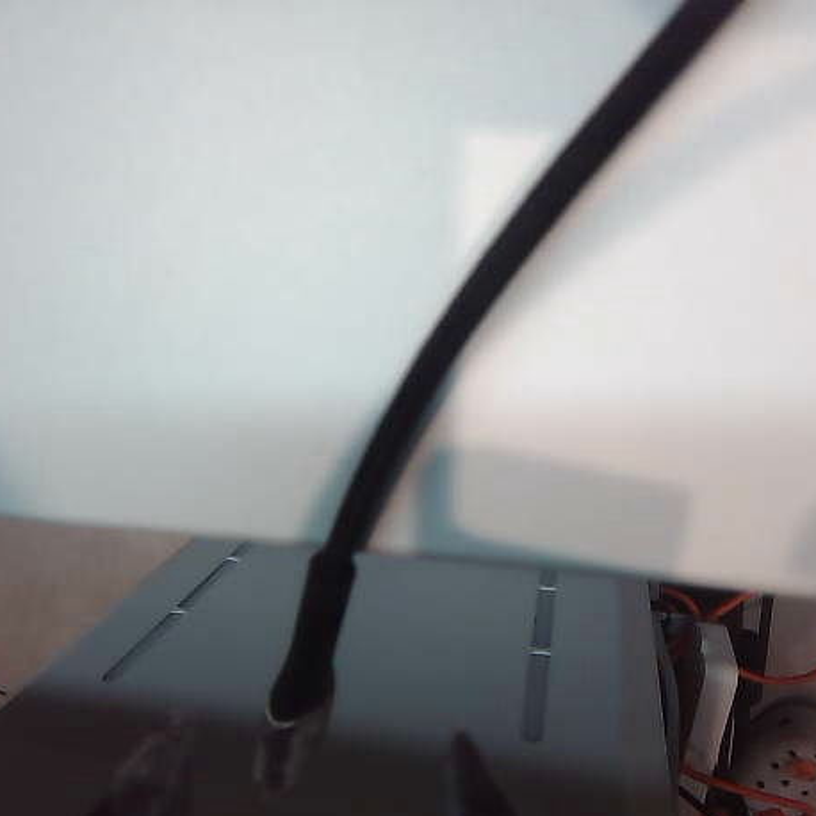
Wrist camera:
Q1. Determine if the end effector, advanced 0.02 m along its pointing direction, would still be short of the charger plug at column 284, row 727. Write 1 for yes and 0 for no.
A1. 0

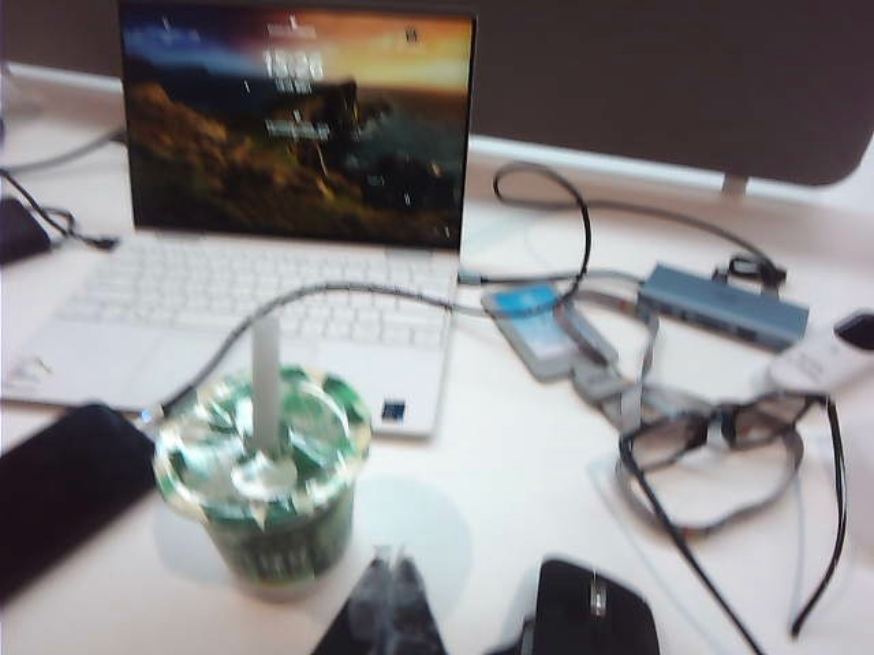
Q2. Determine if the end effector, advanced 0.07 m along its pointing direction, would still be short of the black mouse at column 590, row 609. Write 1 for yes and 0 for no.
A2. 1

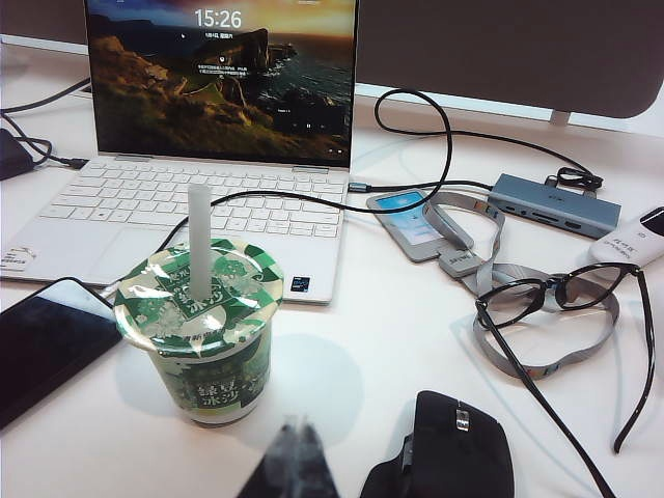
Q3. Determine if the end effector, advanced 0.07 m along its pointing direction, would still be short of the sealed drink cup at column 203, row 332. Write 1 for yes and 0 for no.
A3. 1

